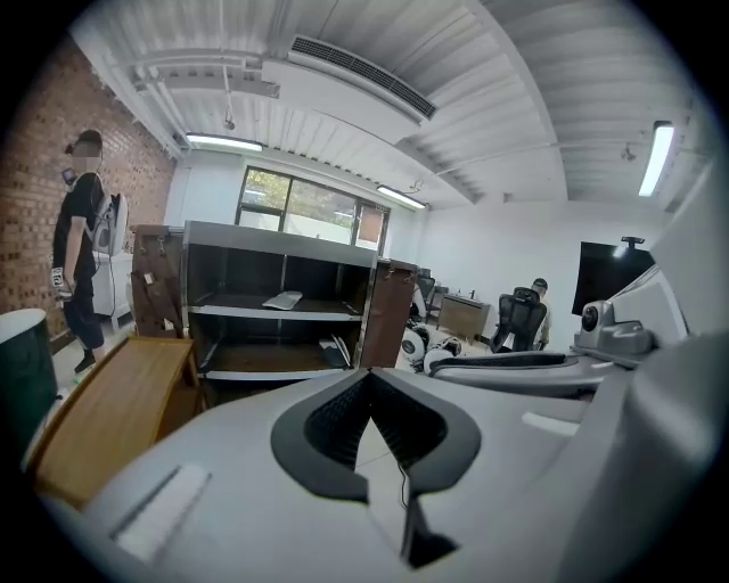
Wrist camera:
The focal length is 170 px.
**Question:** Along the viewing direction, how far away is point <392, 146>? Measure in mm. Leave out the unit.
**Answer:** 1983

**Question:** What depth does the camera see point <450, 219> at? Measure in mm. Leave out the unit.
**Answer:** 3682

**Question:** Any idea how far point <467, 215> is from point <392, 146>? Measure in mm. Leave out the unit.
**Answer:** 2338

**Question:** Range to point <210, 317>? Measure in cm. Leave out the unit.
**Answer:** 71.1

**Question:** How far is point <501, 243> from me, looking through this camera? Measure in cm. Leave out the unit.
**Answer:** 268.5

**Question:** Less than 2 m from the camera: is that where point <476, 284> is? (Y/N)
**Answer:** N

